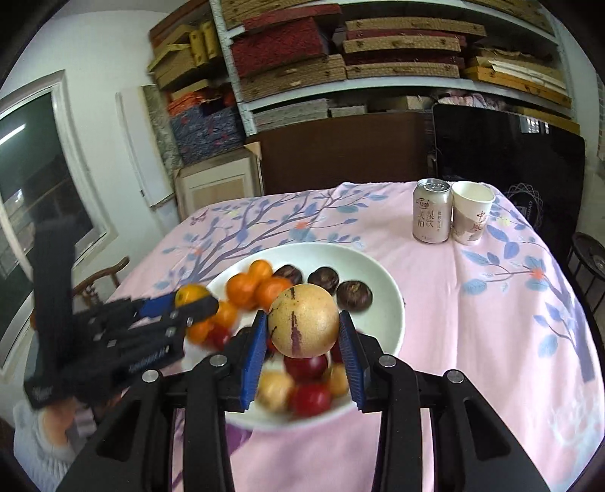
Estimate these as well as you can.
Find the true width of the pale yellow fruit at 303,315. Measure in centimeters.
3.7 centimeters.
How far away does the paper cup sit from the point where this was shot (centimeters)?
27.6 centimeters.
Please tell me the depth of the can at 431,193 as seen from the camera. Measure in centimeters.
28.5 centimeters.
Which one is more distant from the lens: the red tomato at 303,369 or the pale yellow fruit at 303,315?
The red tomato.
